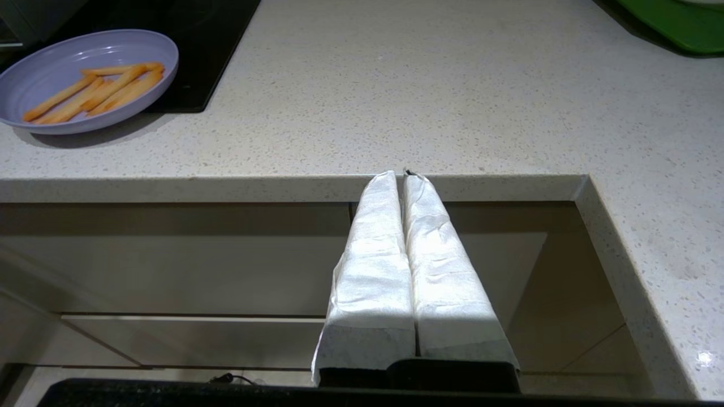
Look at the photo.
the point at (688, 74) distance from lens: 37.6 centimeters
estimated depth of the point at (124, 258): 45.5 centimeters
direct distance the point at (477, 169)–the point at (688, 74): 26.9 centimeters
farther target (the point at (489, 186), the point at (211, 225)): the point at (211, 225)
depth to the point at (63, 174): 34.5 centimeters
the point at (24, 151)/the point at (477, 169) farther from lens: the point at (24, 151)
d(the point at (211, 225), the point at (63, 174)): 14.2 centimeters
